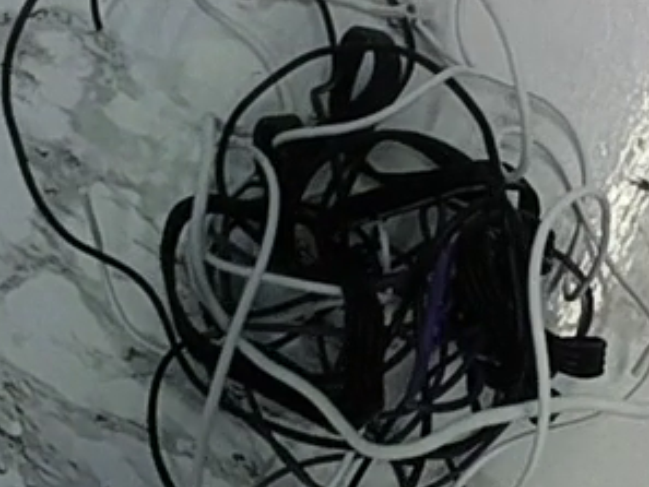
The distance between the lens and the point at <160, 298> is 19.6cm.
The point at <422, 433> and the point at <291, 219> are 6.3cm apart.
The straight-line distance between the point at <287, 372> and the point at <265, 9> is 9.6cm.
